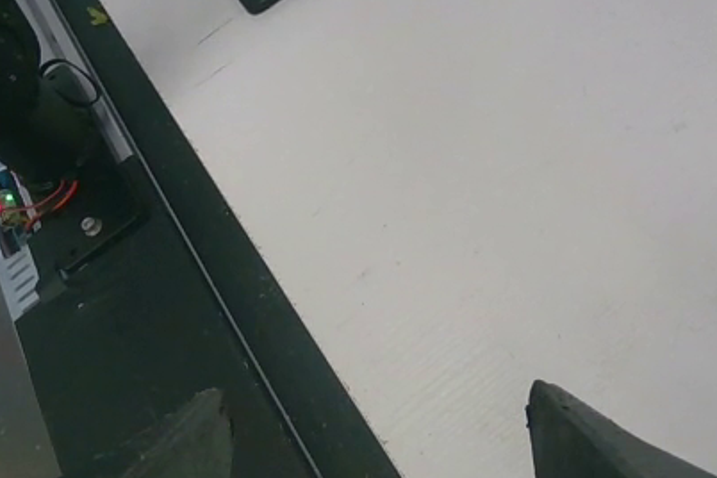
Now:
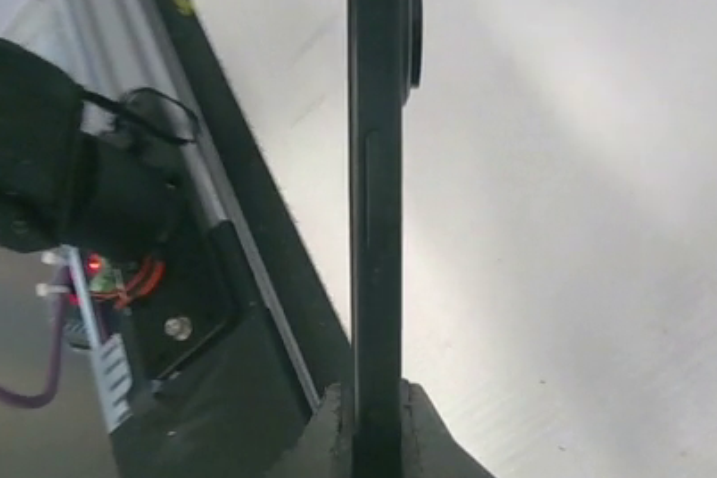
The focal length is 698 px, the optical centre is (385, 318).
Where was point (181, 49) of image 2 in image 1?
[93, 43]
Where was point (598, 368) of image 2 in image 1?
[421, 212]
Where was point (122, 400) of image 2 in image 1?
[28, 295]
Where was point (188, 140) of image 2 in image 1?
[99, 101]
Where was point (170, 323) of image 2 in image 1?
[85, 221]
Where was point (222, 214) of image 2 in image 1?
[130, 152]
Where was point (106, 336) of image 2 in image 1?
[10, 252]
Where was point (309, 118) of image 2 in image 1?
[209, 83]
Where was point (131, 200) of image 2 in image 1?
[59, 124]
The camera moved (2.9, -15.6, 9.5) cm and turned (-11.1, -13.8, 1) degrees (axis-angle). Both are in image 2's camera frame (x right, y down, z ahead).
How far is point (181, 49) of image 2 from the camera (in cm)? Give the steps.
Match in image 1: (93, 43)
Lens distortion: small
With the camera's turn undone = (93, 43) rotated by (11.1, 13.8, -1) degrees = (252, -97)
Shift in y = -97 - 49 = -146 px
Pixels from centre = -97 - 318 = -415 px
Depth = (focal length * move down - pixels from centre * move ahead) / shift = (698 * (-15.6) - (-415) * 9.5) / (-146) = (-10888.8 - (-3942.5)) / (-146) = -6946.3 / (-146) = 47.6 cm
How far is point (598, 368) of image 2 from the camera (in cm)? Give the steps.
Match in image 1: (421, 212)
Lens distortion: small
With the camera's turn undone = (421, 212) rotated by (11.1, 13.8, -1) degrees = (599, 57)
Shift in y = 57 - 368 = -311 px
Pixels from centre = 57 - 318 = -261 px
Depth = (focal length * move down - pixels from centre * move ahead) / shift = (698 * (-15.6) - (-261) * 9.5) / (-311) = (-10888.8 - (-2479.5)) / (-311) = -8409.3 / (-311) = 27.0 cm
